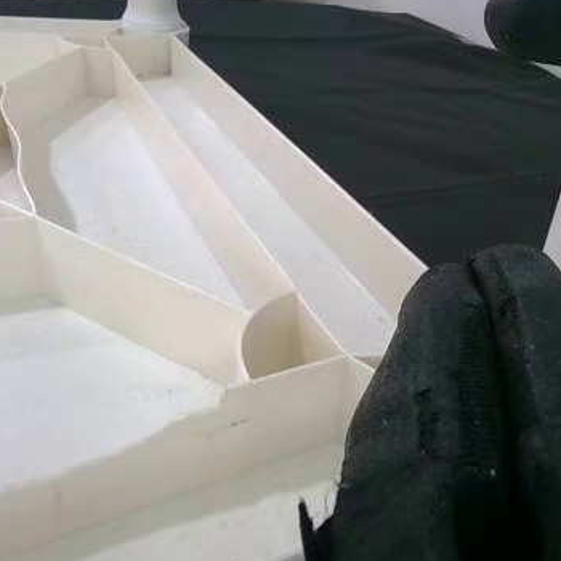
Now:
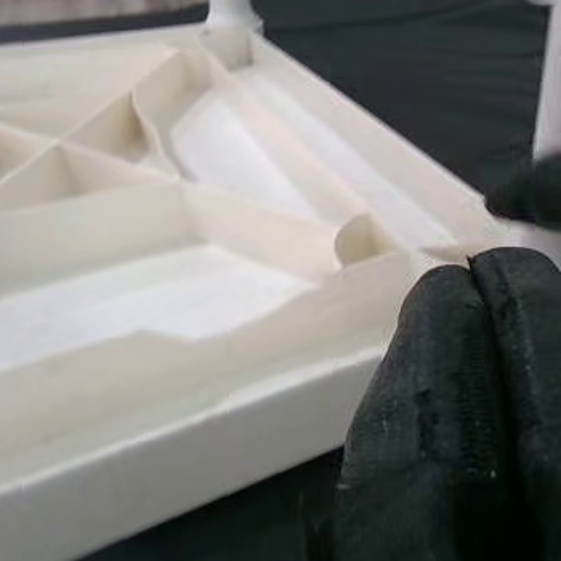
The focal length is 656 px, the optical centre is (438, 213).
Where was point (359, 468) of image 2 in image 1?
on the gripper
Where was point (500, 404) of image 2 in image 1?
on the gripper
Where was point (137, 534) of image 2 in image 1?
out of view
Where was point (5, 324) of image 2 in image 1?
out of view
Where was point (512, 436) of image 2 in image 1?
on the gripper
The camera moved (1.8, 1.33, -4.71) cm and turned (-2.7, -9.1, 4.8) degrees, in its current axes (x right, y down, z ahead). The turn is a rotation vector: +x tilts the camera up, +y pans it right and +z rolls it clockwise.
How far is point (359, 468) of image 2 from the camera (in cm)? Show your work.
Same point in image 1: it moves with the camera, so can't triangulate
Estimated depth ≈ 6.4 cm
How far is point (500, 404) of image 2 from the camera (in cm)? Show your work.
Same point in image 1: it moves with the camera, so can't triangulate
Estimated depth ≈ 6.6 cm
